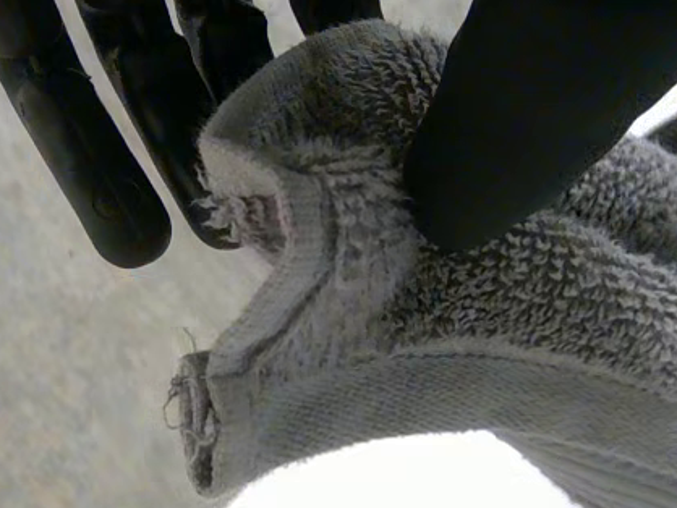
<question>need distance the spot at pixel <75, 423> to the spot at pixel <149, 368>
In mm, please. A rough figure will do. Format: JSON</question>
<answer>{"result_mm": 92}</answer>
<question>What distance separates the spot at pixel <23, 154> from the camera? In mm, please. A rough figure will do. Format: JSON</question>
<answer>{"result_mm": 601}</answer>
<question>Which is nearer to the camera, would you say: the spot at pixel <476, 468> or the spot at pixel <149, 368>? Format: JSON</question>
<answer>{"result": "spot at pixel <476, 468>"}</answer>
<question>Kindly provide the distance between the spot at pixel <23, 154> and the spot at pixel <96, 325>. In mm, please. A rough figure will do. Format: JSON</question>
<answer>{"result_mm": 185}</answer>
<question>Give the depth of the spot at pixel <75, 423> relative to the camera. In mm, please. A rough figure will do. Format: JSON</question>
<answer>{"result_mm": 637}</answer>
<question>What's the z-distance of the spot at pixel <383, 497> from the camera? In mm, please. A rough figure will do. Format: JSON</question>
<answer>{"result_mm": 569}</answer>
